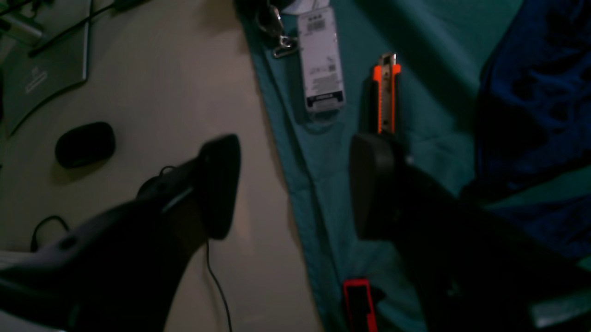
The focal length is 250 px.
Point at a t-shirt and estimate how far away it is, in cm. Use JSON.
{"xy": [535, 101], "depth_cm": 24.5}
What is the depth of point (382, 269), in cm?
28.1
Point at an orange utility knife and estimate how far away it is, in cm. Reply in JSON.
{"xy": [385, 97], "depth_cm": 28.7}
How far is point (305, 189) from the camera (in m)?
0.315
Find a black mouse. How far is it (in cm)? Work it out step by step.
Pixel: (85, 144)
Opposite edges: (78, 126), (91, 163)
Span in pixels = √((91 - 78)² + (163 - 126)²) = 39 px
Real span ≈ 6.7 cm
Depth = focal length × real span / span in pixels = 250 × 6.7 / 39 = 42.9 cm
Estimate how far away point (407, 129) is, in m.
0.286
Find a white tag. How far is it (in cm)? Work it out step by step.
Pixel: (321, 60)
Opposite edges: (301, 62), (339, 57)
Span in pixels = √((339 - 301)² + (62 - 57)²) = 38 px
Real span ≈ 4.8 cm
Depth = focal length × real span / span in pixels = 250 × 4.8 / 38 = 31.6 cm
